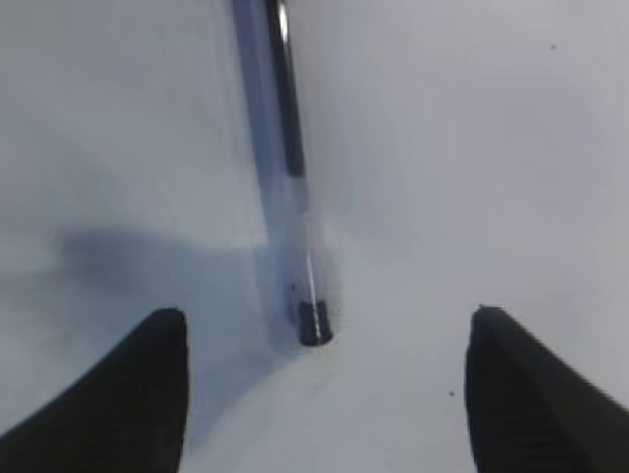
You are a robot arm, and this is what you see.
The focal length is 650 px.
Prompt: How far from the camera would you say point (x=294, y=149) is? (Unit: millimetres) A rough figure will do. Digits only.
Response: 137

Prompt: Where along the depth axis is point (x=0, y=51), counting from the camera? (Unit: millimetres) A rough figure will do. Digits only.
Response: 119

Prompt: camera to point (x=141, y=117) longer than camera to point (x=322, y=282)?
Response: no

Prompt: Estimate the distance between the camera and point (x=90, y=113). (Unit: millimetres) A rough figure will do. Digits only.
Response: 127

